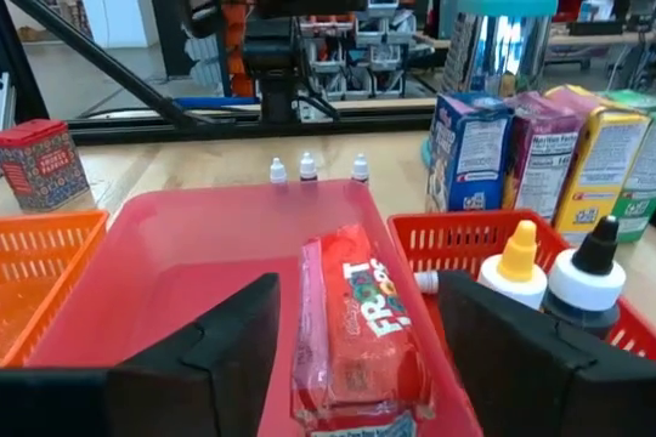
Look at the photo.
Prompt: up or down in the cam view to aim at the red cereal box near (362, 322)
1. down 2. up
Response: 1.

